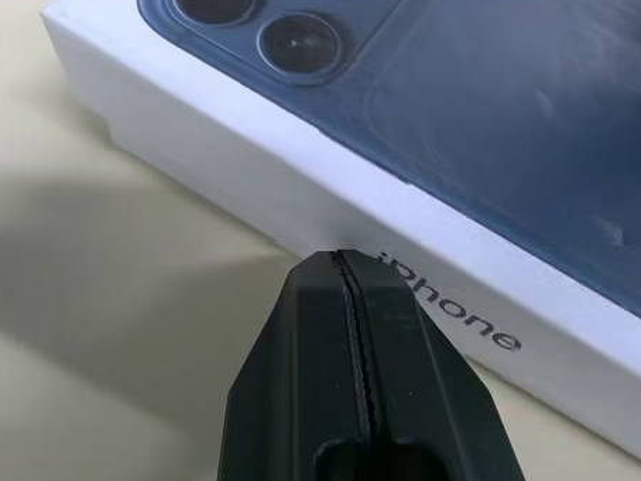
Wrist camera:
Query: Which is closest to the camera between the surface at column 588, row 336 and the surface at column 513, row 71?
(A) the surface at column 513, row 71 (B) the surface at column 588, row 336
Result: (B) the surface at column 588, row 336
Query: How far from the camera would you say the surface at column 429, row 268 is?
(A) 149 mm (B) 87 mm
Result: (B) 87 mm
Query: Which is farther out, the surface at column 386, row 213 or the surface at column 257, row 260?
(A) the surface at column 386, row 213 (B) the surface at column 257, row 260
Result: (B) the surface at column 257, row 260
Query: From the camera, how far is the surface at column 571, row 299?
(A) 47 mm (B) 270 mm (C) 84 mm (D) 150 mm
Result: (C) 84 mm
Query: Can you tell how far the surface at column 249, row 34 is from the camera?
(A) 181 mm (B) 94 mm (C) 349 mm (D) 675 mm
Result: (B) 94 mm
